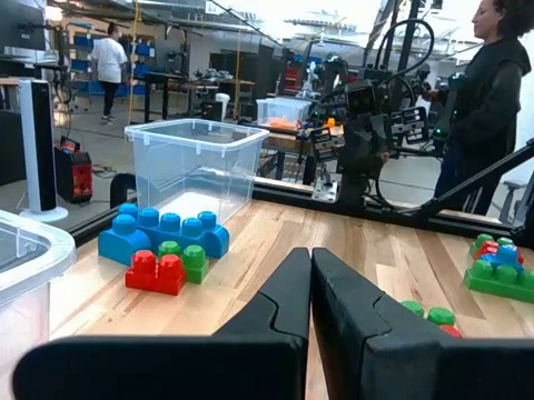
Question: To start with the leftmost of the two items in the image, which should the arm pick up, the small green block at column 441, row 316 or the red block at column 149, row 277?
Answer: the red block

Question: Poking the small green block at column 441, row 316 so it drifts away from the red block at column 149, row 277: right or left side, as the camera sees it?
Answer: left

